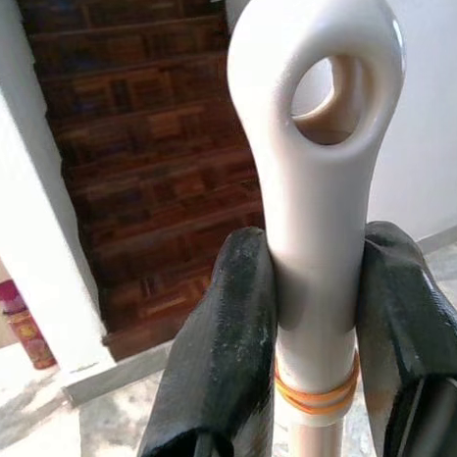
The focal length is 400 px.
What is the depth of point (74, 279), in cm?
89.0
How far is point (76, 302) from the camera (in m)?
0.910
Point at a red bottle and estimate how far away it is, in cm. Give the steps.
Pixel: (25, 327)
Opposite edges: (0, 283), (45, 368)
Size in the image = √((45 - 0)² + (368 - 283)²) = 96 px
True size ≈ 27.6 cm
Depth = focal length · true size / size in the image = 400 · 27.6 / 96 = 115.0 cm
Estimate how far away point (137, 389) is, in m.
1.048
